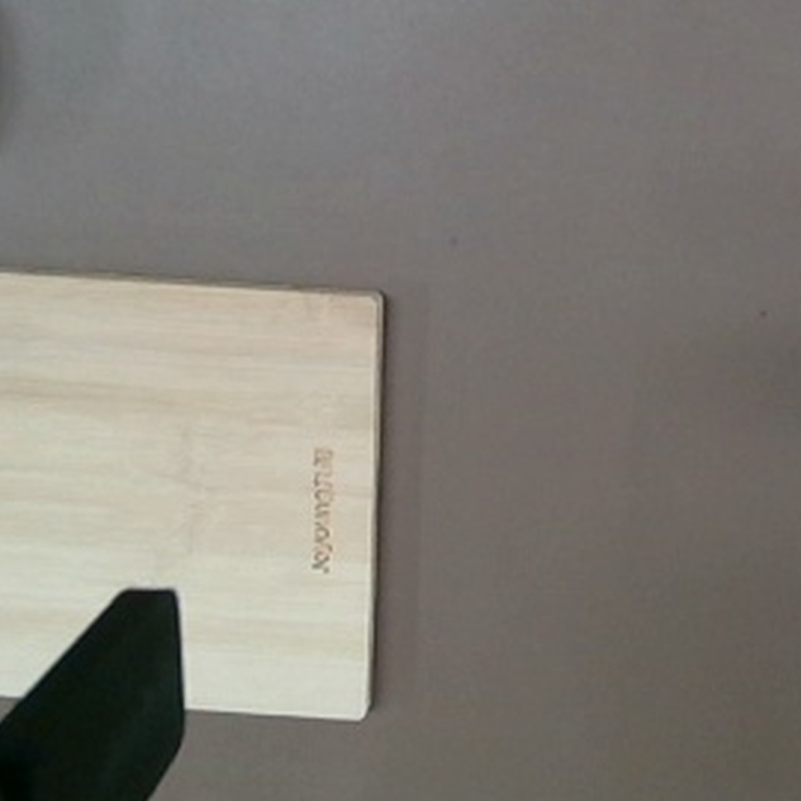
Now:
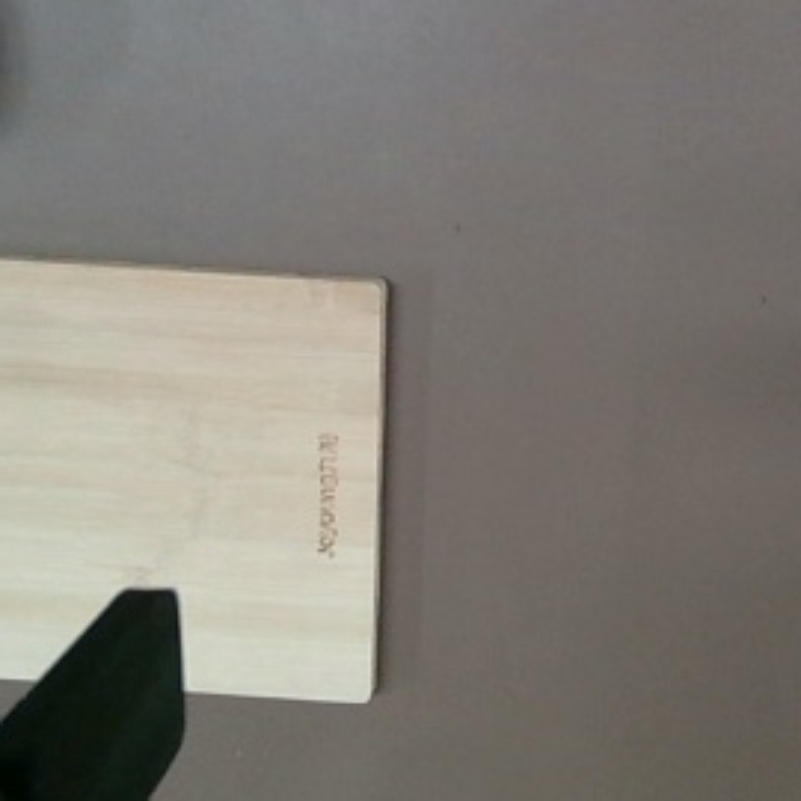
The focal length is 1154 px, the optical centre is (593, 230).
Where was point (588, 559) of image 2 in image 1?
[586, 574]
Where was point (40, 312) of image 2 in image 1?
[32, 326]
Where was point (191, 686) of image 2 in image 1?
[188, 696]
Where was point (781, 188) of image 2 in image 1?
[781, 201]
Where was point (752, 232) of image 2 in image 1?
[751, 246]
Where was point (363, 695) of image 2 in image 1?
[358, 712]
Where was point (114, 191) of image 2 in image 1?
[107, 203]
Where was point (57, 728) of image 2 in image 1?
on the gripper
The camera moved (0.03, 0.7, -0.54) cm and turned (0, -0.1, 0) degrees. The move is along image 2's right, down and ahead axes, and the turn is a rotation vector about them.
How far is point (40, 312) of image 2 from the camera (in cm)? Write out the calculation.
In image 1: (32, 326)
Lens distortion: small
Corrected for the turn = (32, 326) rotated by (0, 0.1, 0) degrees = (34, 326)
Shift in y = 326 - 312 = 14 px
Pixels from centre = 326 - 230 = 96 px
Depth = (focal length * move down - pixels from centre * move ahead) / shift = (1154 * 0.7 - 96 * (-0.54)) / 14 = (807.8 - (-51.84)) / 14 = 859.64 / 14 = 61.4 cm
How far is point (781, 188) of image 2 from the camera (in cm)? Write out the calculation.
In image 1: (781, 201)
Lens distortion: small
Corrected for the turn = (781, 201) rotated by (0, 0.1, 0) degrees = (783, 201)
Shift in y = 201 - 188 = 13 px
Pixels from centre = 201 - 230 = -29 px
Depth = (focal length * move down - pixels from centre * move ahead) / shift = (1154 * 0.7 - (-29) * (-0.54)) / 13 = (807.8 - 15.66) / 13 = 792.14 / 13 = 60.9 cm
